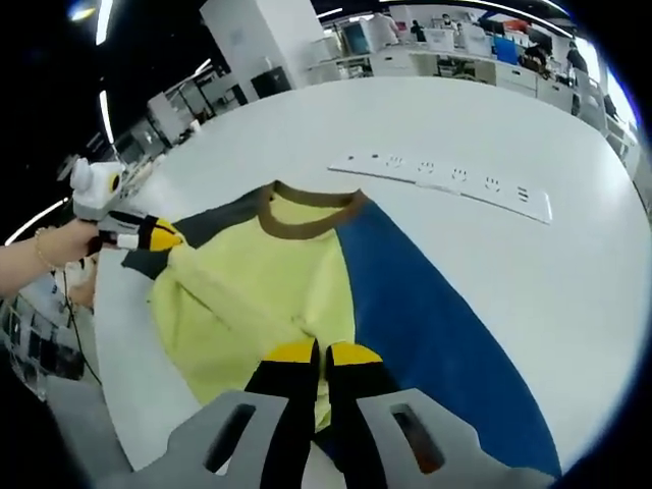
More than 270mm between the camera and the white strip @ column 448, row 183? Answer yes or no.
no
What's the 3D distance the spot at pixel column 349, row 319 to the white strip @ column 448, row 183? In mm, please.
177mm
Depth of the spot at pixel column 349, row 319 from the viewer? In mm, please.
151mm
